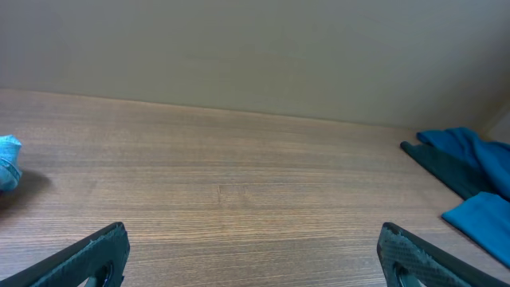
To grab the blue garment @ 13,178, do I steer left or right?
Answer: left
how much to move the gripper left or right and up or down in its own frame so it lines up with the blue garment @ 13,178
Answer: 26.6 cm left; 8.6 cm down
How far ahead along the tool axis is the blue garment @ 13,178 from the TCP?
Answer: approximately 16.5 cm
